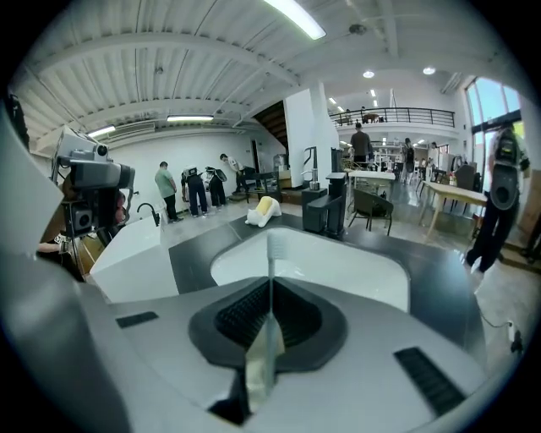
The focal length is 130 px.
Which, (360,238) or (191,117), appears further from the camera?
(191,117)

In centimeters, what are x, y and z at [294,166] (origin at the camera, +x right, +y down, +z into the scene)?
(57.7, -120.5, 300.7)

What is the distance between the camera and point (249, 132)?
439.4 cm

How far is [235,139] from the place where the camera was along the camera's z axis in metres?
4.173

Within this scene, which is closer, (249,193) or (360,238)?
(360,238)

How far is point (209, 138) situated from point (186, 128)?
80.3cm

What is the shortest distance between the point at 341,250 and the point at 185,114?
4.106 metres

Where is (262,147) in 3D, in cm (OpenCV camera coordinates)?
(-35.9, -276.5, 486.8)

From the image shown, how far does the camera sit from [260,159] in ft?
16.488

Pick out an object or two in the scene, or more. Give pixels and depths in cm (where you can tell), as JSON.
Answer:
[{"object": "white toothbrush", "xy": [270, 254]}, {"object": "white basin", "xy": [338, 263], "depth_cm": 25.9}]

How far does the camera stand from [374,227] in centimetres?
162.0

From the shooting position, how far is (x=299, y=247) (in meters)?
0.332

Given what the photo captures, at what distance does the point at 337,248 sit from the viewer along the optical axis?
0.302 m

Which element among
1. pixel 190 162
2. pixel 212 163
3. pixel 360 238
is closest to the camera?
pixel 360 238

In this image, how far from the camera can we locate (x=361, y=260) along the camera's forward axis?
251mm

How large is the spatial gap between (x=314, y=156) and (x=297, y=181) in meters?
0.749

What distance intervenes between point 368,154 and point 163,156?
569.5 centimetres

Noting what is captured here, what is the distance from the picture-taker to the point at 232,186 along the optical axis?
4.609 meters
